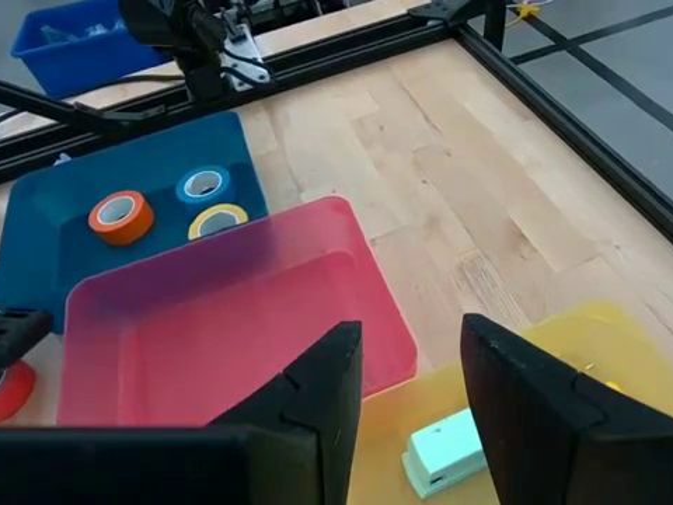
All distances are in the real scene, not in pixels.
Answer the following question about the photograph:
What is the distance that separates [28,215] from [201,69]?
0.270m

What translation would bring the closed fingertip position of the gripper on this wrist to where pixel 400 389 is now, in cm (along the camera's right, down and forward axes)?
(2.4, 7.0, 18.8)

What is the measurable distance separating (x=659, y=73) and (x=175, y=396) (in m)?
2.433

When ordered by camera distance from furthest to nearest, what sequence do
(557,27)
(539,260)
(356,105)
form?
(557,27)
(356,105)
(539,260)

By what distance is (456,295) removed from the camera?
0.406 m

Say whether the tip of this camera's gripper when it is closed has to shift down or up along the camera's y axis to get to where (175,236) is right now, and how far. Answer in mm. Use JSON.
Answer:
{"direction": "up", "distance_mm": 37}

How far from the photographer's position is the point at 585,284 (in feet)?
1.278

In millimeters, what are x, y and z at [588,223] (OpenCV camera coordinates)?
(247, -28, 428)

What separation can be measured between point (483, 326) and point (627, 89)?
2345 mm

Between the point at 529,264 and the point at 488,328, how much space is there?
1.156ft

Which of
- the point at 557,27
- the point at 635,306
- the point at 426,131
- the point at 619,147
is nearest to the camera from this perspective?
the point at 635,306

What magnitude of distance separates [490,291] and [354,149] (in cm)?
25.1

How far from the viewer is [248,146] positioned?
0.594 meters

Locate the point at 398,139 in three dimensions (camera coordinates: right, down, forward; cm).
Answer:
(7.7, -13.8, 55.3)

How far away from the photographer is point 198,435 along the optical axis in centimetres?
3.6

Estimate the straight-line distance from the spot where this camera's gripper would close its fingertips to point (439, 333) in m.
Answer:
0.292

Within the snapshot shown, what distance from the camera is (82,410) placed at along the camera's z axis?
34.3 cm

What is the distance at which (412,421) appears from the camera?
328 millimetres

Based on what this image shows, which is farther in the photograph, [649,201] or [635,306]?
[649,201]

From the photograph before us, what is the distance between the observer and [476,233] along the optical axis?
1.460 ft

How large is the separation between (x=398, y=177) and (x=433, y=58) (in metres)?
0.253

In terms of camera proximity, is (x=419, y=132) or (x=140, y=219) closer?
(x=140, y=219)

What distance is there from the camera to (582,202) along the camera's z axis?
445 mm

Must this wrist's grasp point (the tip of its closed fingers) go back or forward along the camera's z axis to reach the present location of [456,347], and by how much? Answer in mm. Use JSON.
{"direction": "forward", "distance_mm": 268}

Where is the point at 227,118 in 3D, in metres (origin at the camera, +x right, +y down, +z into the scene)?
(-0.122, -0.151, 0.523)

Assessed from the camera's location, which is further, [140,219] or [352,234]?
[140,219]

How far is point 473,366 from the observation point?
93 millimetres
